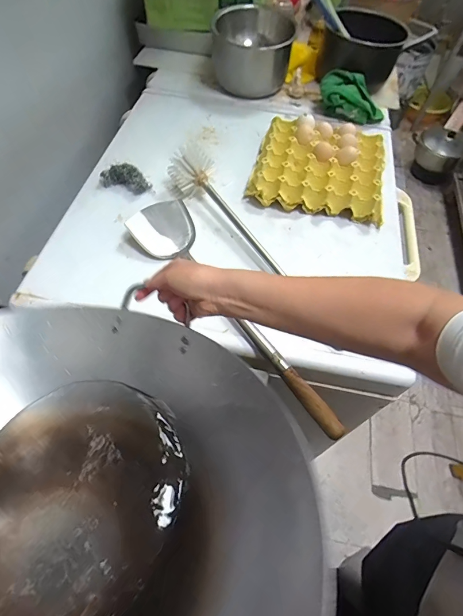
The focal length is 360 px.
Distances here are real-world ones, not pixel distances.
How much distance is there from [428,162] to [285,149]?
5.623 feet

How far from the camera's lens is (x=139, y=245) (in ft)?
2.343

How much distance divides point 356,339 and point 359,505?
118.6 centimetres

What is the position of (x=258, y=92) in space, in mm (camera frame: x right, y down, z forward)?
(74, -596, 992)

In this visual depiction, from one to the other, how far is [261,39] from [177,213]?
2.111 ft

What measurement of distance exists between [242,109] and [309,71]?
259 millimetres

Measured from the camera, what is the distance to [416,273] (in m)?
0.791

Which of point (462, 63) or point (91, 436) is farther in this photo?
point (462, 63)

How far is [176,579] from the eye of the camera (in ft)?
1.156

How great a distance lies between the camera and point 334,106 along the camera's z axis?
99.5 cm

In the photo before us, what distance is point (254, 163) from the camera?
34.90 inches

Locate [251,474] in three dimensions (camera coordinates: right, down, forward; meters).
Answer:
(0.022, 0.184, 0.396)

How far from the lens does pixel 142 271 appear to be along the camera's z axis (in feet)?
2.296

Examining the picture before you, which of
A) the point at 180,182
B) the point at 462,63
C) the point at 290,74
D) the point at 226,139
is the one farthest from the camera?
the point at 462,63

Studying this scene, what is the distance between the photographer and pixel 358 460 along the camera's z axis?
4.553ft

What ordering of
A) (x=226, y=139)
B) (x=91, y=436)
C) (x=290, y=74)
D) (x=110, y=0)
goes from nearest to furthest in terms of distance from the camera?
(x=91, y=436) → (x=226, y=139) → (x=290, y=74) → (x=110, y=0)

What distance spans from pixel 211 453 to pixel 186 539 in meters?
0.087

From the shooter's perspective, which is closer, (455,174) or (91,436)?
(91,436)

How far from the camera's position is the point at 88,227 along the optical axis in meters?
0.764

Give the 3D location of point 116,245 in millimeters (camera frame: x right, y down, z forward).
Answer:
(-238, -129, 742)

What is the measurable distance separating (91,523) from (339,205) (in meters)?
0.730

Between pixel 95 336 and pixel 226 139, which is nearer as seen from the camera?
pixel 95 336

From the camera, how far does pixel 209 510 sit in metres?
0.390
